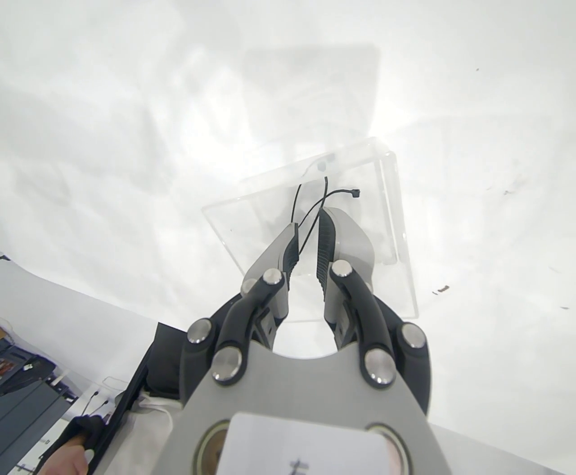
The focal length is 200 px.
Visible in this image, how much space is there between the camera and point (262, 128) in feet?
0.384

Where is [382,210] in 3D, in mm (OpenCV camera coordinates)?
(49, -7, 127)

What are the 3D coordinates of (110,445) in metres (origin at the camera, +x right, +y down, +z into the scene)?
(-0.575, 0.661, 0.581)

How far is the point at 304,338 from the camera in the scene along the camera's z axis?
216mm

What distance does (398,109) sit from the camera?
3.94 inches

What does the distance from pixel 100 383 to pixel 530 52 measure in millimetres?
4538

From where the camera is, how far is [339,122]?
10.8 cm

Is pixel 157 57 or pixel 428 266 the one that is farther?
pixel 428 266

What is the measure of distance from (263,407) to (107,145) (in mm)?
191

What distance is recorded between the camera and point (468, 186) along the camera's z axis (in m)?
0.111

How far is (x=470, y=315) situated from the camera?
0.155 metres

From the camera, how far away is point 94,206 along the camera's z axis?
0.179 m

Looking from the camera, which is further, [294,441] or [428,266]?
[428,266]

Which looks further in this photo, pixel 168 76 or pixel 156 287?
pixel 156 287

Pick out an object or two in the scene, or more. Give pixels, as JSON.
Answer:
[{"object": "thin black zip tie", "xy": [335, 192]}, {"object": "clear plastic tray", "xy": [393, 211]}]

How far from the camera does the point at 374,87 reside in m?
0.098

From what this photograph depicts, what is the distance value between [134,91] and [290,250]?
0.445 feet

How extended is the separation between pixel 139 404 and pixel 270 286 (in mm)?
979
